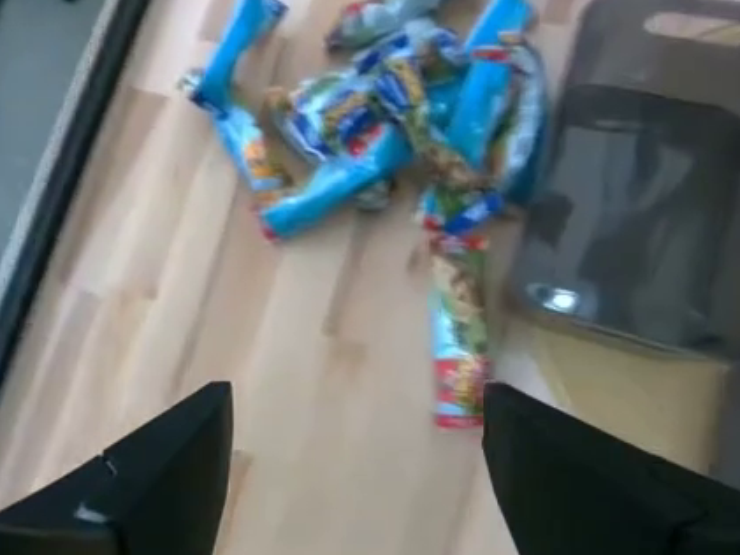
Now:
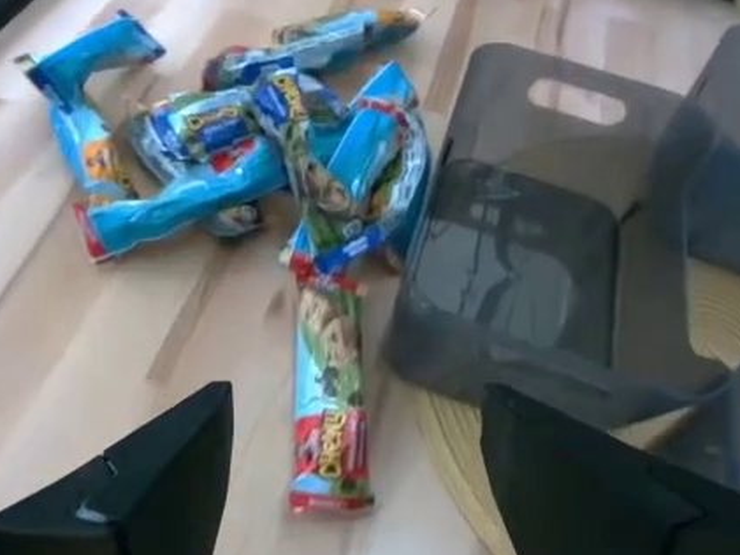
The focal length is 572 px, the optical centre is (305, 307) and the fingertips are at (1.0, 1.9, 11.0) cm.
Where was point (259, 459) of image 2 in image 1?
[409, 385]
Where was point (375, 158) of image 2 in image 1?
[491, 115]
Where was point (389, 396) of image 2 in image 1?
[509, 333]
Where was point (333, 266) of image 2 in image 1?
[458, 230]
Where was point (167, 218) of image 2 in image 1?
[319, 208]
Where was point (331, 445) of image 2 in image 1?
[464, 383]
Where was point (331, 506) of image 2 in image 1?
[465, 423]
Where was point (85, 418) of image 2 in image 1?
[286, 365]
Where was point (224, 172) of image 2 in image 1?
[359, 159]
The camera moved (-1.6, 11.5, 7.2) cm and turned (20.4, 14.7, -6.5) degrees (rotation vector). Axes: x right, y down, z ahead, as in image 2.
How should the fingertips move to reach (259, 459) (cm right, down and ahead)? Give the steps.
Same point in image 1: (409, 385)
Lens distortion: small
Without the rotation = (409, 385) rotated by (-20.4, -14.7, 6.5) degrees = (240, 616)
Parallax in y = 616 - 459 = 157 px
Pixels from centre = 616 - 307 = 309 px
Depth = (focal length · move down - pixels from centre · move ahead) / parallax = (572 · 11.5 - 309 · 7.2) / 157 = (6578 - 2224.8) / 157 = 4353.2 / 157 = 27.7 cm
Right of the camera = (x - centre x) · depth / focal length = (259 - 305) · 27.7 / 572 = -2.2 cm
Down from the camera = (y - centre y) · depth / focal length = (459 - 307) · 27.7 / 572 = 7.4 cm
From the fingertips = (right, down, depth) - fingertips = (-2.2, 7.4, 27.7) - (1.0, 1.9, 11.0) = (-3.2, 5.5, 16.7) cm
Would closing now pinch that exact spot? no
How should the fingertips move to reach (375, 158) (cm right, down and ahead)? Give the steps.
Same point in image 1: (491, 115)
Lens distortion: small
Without the rotation = (491, 115) rotated by (-20.4, -14.7, 6.5) degrees = (340, 342)
Parallax in y = 342 - 158 = 184 px
Pixels from centre = 342 - 307 = 35 px
Depth = (focal length · move down - pixels from centre · move ahead) / parallax = (572 · 11.5 - 35 · 7.2) / 184 = (6578 - 252) / 184 = 6326 / 184 = 34.4 cm
Right of the camera = (x - centre x) · depth / focal length = (375 - 305) · 34.4 / 572 = 4.2 cm
Down from the camera = (y - centre y) · depth / focal length = (158 - 307) · 34.4 / 572 = -9.0 cm
From the fingertips = (right, down, depth) - fingertips = (4.2, -9.0, 34.4) - (1.0, 1.9, 11.0) = (3.2, -10.9, 23.4) cm
Would closing now pinch that exact spot? no
